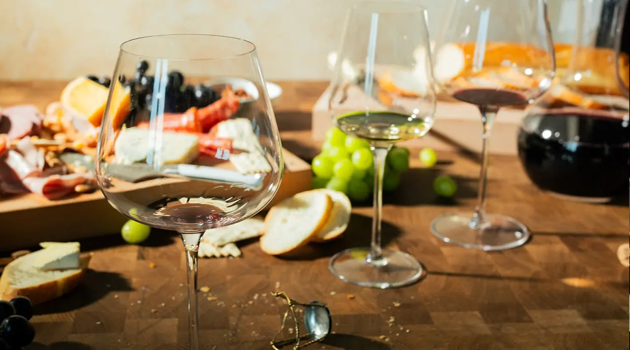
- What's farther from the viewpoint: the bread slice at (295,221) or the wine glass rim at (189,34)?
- The bread slice.
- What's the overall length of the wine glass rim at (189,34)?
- About 8.5 cm.
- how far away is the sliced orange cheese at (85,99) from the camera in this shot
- About 106.6 cm.
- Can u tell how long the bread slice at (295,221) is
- About 7.3 cm.
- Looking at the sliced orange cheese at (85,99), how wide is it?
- About 4.8 cm.
